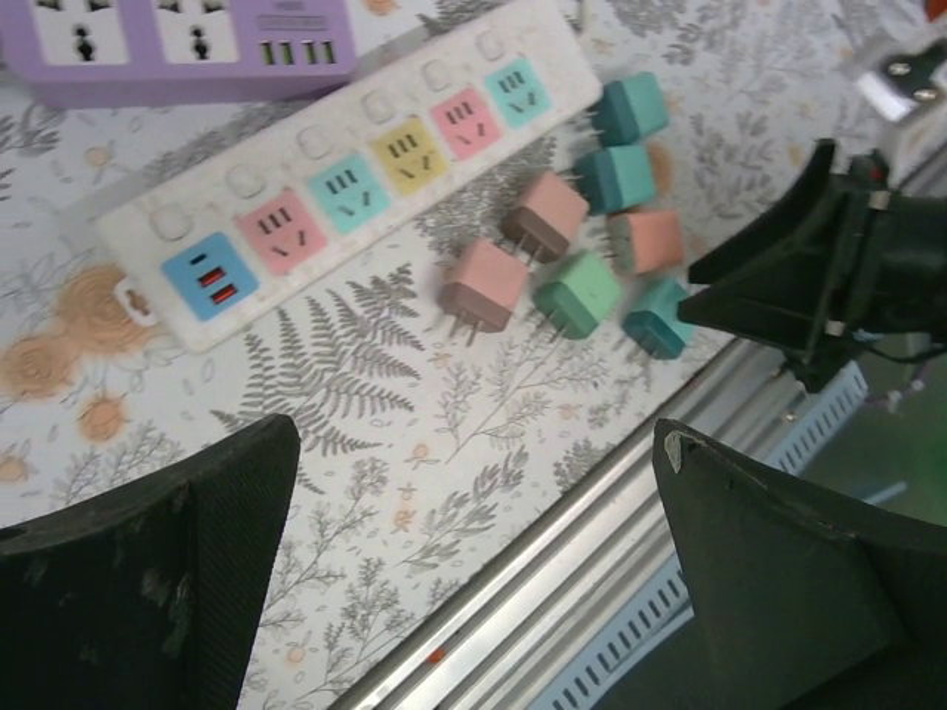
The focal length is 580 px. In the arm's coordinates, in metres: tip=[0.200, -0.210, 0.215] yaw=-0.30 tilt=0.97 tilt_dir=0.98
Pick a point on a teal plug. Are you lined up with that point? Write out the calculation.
Teal plug: pixel (653, 324)
Going straight down, the gripper lands at: (340, 401)
Offset right in the picture: about 0.211 m
Offset up in the picture: about 0.053 m
Picture right, in the arm's axes = (cos(yaw), sin(yaw)) = (cos(-0.30), sin(-0.30)) = (0.955, -0.296)
Picture up, in the arm's axes = (-sin(yaw), cos(yaw)) = (0.296, 0.955)
Move = offset right * picture right + offset up * picture up = 0.211 * (0.955, -0.296) + 0.053 * (0.296, 0.955) = (0.217, -0.012) m
Goal = tip + move = (0.200, -0.210) + (0.217, -0.012) = (0.417, -0.222) m
Length of the move = sqrt(0.217^2 + (-0.012)^2) = 0.217 m
Lined up (within 0.02 m)? 0.217 >= 0.02, so no
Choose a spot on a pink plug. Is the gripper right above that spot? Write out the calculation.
Pink plug: pixel (484, 284)
Going straight down, the gripper lands at: (340, 401)
Offset right in the picture: about 0.081 m
Offset up in the picture: about 0.071 m
Picture right, in the arm's axes = (cos(yaw), sin(yaw)) = (cos(-0.30), sin(-0.30)) = (0.955, -0.296)
Picture up, in the arm's axes = (-sin(yaw), cos(yaw)) = (0.296, 0.955)
Move = offset right * picture right + offset up * picture up = 0.081 * (0.955, -0.296) + 0.071 * (0.296, 0.955) = (0.098, 0.044) m
Goal = tip + move = (0.200, -0.210) + (0.098, 0.044) = (0.298, -0.166) m
Length of the move = sqrt(0.098^2 + 0.044^2) = 0.107 m
Lined up (within 0.02 m)? 0.107 >= 0.02, so no
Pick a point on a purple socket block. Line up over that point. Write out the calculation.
Purple socket block: pixel (150, 80)
Going straight down, the gripper lands at: (340, 401)
Offset right in the picture: about -0.100 m
Offset up in the picture: about 0.157 m
Picture right, in the arm's axes = (cos(yaw), sin(yaw)) = (cos(-0.30), sin(-0.30)) = (0.955, -0.296)
Picture up, in the arm's axes = (-sin(yaw), cos(yaw)) = (0.296, 0.955)
Move = offset right * picture right + offset up * picture up = -0.100 * (0.955, -0.296) + 0.157 * (0.296, 0.955) = (-0.049, 0.180) m
Goal = tip + move = (0.200, -0.210) + (-0.049, 0.180) = (0.151, -0.030) m
Length of the move = sqrt((-0.049)^2 + 0.180^2) = 0.187 m
Already lined up (within 0.02 m)? 0.187 >= 0.02, so no
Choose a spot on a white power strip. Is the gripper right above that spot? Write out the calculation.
White power strip: pixel (222, 243)
Going straight down, the gripper lands at: (340, 401)
Offset right in the picture: about -0.065 m
Offset up in the picture: about 0.081 m
Picture right, in the arm's axes = (cos(yaw), sin(yaw)) = (cos(-0.30), sin(-0.30)) = (0.955, -0.296)
Picture up, in the arm's axes = (-sin(yaw), cos(yaw)) = (0.296, 0.955)
Move = offset right * picture right + offset up * picture up = -0.065 * (0.955, -0.296) + 0.081 * (0.296, 0.955) = (-0.038, 0.097) m
Goal = tip + move = (0.200, -0.210) + (-0.038, 0.097) = (0.162, -0.113) m
Length of the move = sqrt((-0.038)^2 + 0.097^2) = 0.104 m
Lined up (within 0.02 m)? 0.104 >= 0.02, so no
